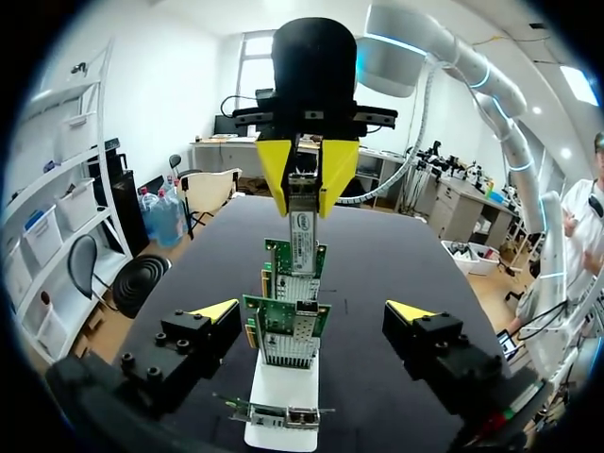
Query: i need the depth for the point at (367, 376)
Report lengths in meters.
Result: 0.208 m
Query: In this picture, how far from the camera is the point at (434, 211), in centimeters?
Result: 185.5 cm
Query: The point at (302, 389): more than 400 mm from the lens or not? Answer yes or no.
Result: no
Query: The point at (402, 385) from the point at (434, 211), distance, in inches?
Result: 82.8 in
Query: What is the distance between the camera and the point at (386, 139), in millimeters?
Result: 2528 mm
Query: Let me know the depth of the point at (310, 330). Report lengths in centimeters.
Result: 13.8 cm
